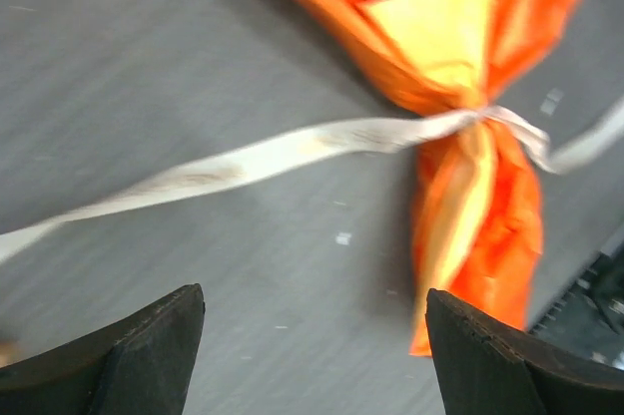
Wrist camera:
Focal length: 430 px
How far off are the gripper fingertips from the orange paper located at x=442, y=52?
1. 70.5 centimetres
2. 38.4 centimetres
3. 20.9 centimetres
3. 20.9 centimetres
